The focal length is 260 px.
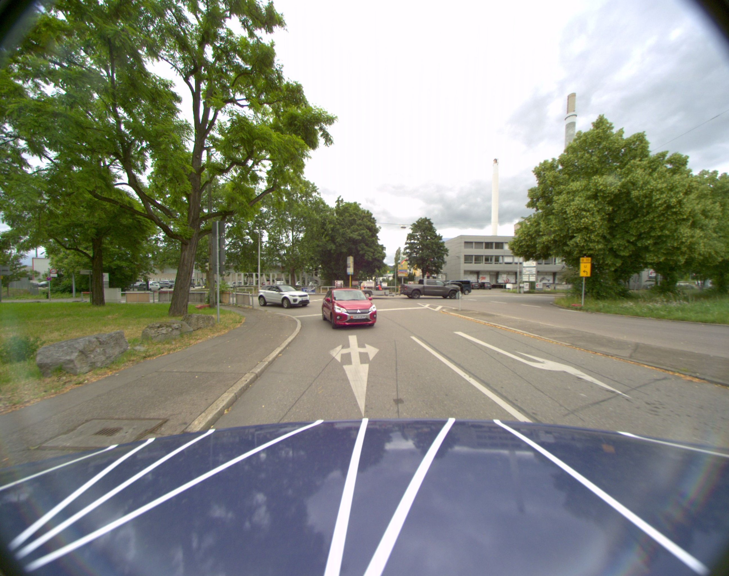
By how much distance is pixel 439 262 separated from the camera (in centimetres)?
3871

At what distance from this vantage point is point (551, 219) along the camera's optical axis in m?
20.9

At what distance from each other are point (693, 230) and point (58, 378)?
28.5 m

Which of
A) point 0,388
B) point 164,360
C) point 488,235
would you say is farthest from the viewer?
point 488,235

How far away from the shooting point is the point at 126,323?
9.87 meters

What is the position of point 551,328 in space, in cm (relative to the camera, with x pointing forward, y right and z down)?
(1012, 734, 148)

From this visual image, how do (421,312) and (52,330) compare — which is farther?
(421,312)

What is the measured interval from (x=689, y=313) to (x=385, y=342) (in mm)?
15363

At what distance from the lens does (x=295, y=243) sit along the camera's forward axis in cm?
3660

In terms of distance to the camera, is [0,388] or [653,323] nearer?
[0,388]

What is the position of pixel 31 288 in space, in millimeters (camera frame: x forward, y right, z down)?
(42112, -55056, -321)

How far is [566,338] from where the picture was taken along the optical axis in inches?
302

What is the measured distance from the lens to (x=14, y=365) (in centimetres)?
465

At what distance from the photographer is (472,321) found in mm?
11142

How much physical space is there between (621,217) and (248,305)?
82.8 ft

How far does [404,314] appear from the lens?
1457 centimetres

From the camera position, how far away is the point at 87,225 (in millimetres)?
12828

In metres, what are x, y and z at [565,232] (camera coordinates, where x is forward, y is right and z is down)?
(18.63, 14.49, -4.27)

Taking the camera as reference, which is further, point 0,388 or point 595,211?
point 595,211

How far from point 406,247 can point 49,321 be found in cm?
3722

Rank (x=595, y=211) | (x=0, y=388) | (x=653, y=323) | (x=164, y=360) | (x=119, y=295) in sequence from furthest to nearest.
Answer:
1. (x=119, y=295)
2. (x=595, y=211)
3. (x=653, y=323)
4. (x=164, y=360)
5. (x=0, y=388)

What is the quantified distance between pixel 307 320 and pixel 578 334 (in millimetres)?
11043

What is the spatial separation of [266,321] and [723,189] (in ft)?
137
